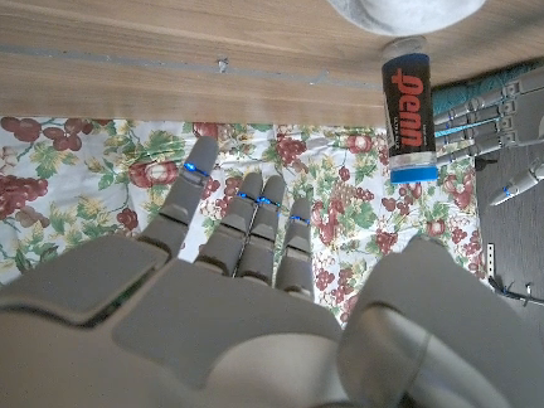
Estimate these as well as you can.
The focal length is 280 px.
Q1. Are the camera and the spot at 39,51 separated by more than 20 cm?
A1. Yes

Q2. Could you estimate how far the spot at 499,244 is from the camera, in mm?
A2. 1748 mm

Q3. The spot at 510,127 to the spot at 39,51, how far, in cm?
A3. 61.0 cm

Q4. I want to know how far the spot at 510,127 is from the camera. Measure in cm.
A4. 36.3 cm

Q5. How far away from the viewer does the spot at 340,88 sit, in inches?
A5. 21.4 in

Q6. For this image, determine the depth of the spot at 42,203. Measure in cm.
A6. 57.8 cm

